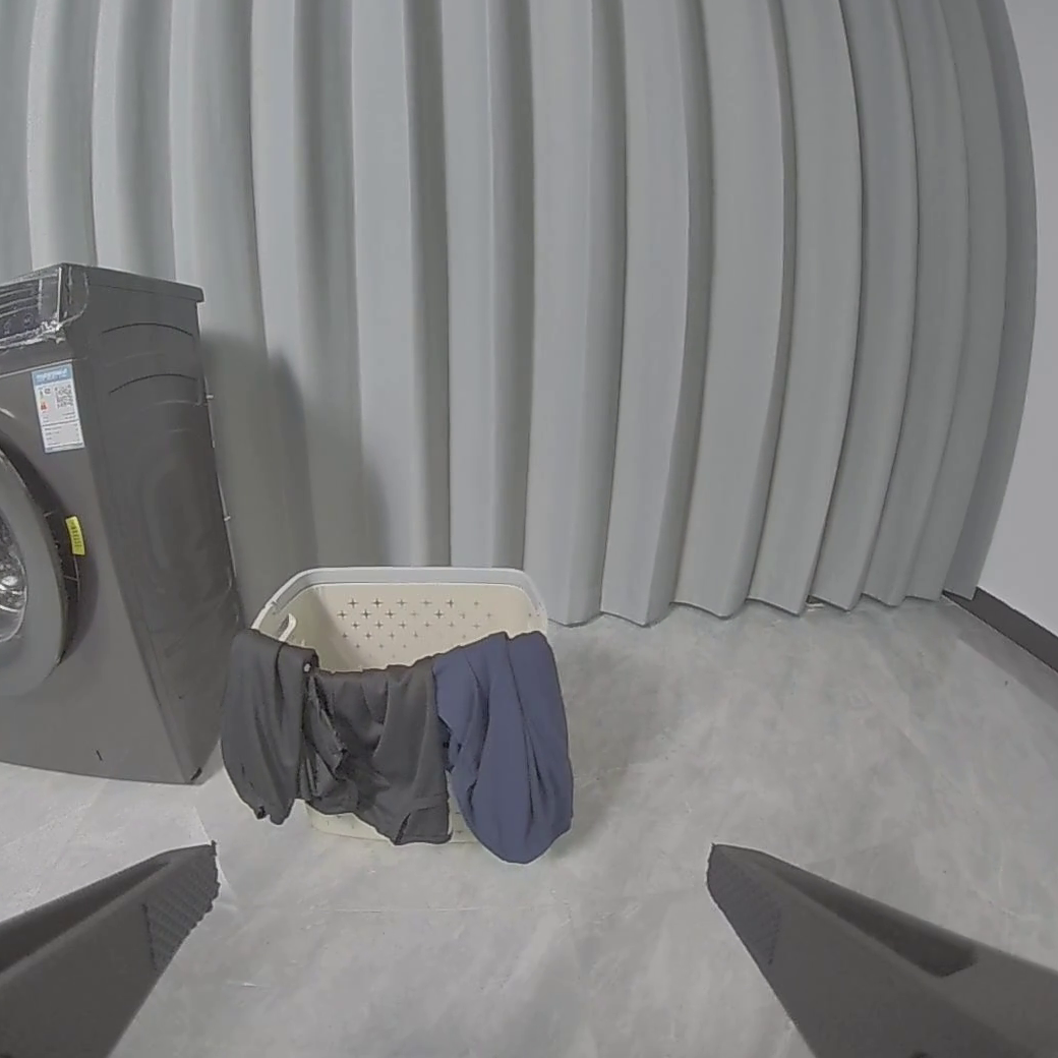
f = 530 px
- If the grey washing machine @ (25, 431) were pushed to the cream laundry basket @ (358, 621), would it move closer to the viewer or farther from the viewer?
A. farther
B. closer
- A
- In the image, to move the grey washing machine @ (25, 431) to the black garment @ (338, 741), is the direction down or up?
A. down
B. up
- A
- The cream laundry basket @ (358, 621) stays put; to reach it, must the navy garment @ (507, 751) move farther from the camera or closer to it?
A. farther
B. closer
- A
- State whether the navy garment @ (507, 751) lies to the right or left of the black garment @ (338, 741) as seen in the image.
A. right
B. left
- A
- Given that the grey washing machine @ (25, 431) won't move, must the navy garment @ (507, 751) go left or right to reach it?
A. left
B. right
- A
- if the fingers only open to 30 centimetres, is the navy garment @ (507, 751) narrow enough for them?
A. Yes
B. No
- A
- Would a person carrying the cream laundry basket @ (358, 621) over to the grey washing machine @ (25, 431) have to move it toward the right or the left side of the photo?
A. right
B. left
- B
- With the grey washing machine @ (25, 431) as the reference, is the navy garment @ (507, 751) down or up on screen?
A. up
B. down
- B
